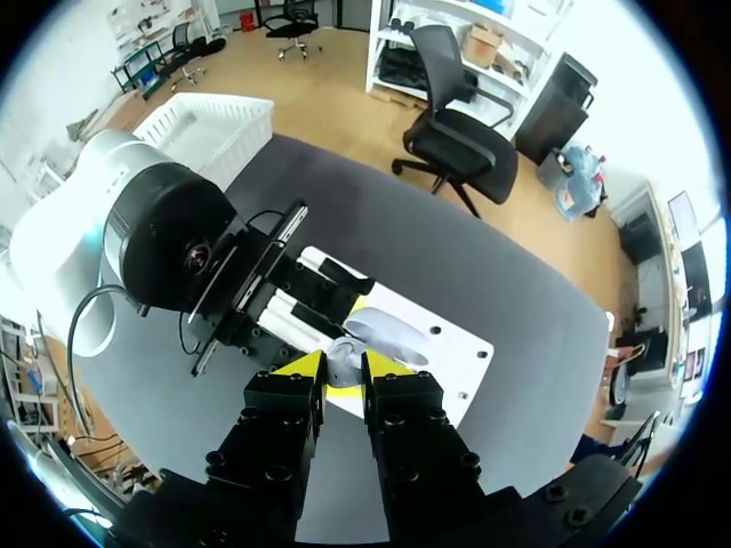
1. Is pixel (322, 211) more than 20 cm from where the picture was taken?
yes
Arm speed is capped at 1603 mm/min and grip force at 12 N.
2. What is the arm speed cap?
The arm speed cap is 1603 mm/min.
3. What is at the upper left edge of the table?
a white plastic basket
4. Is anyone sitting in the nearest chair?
No, it's empty.
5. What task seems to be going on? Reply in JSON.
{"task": "two robot grippers handling a small pale object over a white board"}
